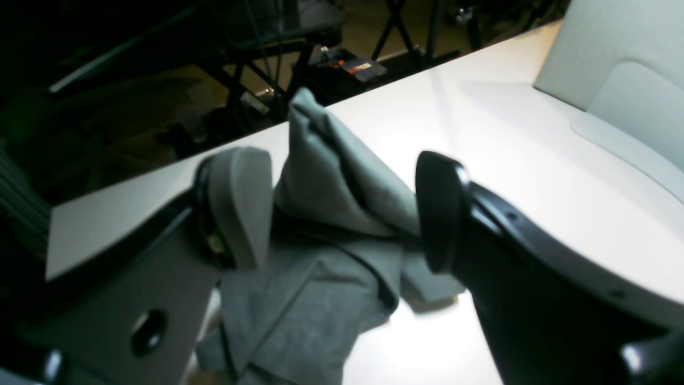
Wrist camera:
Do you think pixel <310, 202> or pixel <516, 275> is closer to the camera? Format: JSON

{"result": "pixel <516, 275>"}

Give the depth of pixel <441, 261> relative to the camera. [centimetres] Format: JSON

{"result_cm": 8.7}

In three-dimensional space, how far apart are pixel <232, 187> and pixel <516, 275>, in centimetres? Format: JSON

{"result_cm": 7.1}

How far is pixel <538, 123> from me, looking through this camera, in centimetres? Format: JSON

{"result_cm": 46.7}

